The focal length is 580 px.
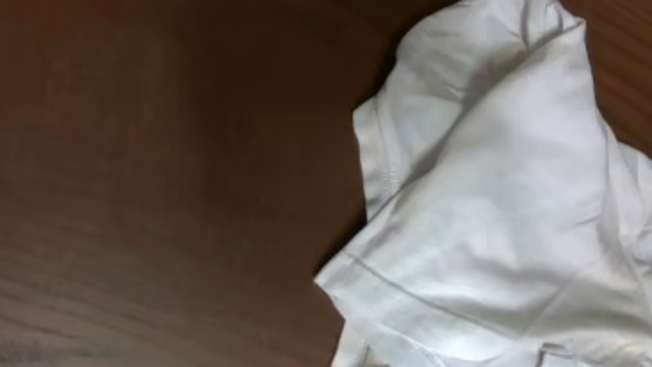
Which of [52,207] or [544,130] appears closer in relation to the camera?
[52,207]

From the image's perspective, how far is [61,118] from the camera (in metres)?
0.272

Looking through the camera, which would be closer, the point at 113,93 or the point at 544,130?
the point at 113,93

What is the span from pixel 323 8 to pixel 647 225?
0.752 feet

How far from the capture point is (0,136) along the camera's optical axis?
0.873ft

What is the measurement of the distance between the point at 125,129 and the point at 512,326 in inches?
8.47

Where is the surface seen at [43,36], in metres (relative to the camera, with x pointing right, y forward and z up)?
(-0.125, 0.272, 0.066)

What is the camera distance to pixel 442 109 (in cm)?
30.3

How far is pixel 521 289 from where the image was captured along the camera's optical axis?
0.982 ft

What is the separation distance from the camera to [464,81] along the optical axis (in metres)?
0.312

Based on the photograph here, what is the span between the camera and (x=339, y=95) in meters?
0.303

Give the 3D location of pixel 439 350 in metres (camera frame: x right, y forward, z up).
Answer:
(0.057, 0.285, -0.084)

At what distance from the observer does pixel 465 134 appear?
1.001 ft

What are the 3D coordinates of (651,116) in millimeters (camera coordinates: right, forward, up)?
(206, 350, 43)

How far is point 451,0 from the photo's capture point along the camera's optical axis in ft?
1.053

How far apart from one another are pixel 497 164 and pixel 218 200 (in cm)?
14.7

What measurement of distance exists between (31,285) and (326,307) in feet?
0.443

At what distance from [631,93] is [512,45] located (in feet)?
0.302

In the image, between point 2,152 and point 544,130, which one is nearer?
point 2,152

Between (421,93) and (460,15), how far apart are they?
51mm

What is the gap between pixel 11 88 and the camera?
10.57 inches
